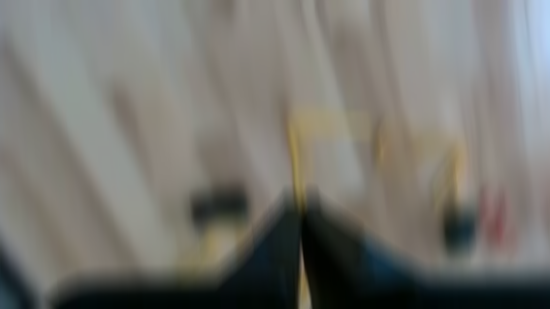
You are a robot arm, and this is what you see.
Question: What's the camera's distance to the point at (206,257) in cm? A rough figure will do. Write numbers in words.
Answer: thirty centimetres

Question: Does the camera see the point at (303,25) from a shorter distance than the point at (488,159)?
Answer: yes

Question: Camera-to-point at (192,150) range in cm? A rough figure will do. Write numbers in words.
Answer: twenty-seven centimetres

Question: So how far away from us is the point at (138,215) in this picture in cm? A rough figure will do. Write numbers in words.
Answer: twenty-eight centimetres

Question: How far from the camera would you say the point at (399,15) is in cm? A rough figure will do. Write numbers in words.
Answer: twenty-six centimetres

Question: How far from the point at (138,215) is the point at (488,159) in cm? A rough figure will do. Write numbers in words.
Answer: thirty-four centimetres

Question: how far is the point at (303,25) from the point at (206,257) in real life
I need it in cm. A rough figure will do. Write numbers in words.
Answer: twenty-two centimetres

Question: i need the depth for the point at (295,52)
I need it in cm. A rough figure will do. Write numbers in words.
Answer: twenty-six centimetres

